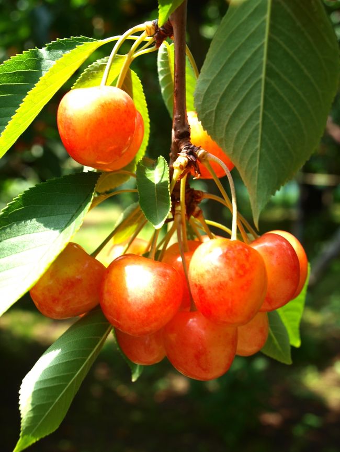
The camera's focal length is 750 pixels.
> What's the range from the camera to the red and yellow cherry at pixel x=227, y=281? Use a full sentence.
The red and yellow cherry at pixel x=227, y=281 appears at a camera distance of 20.4 cm.
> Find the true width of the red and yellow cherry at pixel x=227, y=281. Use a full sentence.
The red and yellow cherry at pixel x=227, y=281 has a width of 2.4 cm.
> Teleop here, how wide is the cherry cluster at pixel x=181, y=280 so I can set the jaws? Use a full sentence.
The real-world width of the cherry cluster at pixel x=181, y=280 is close to 8.7 cm.
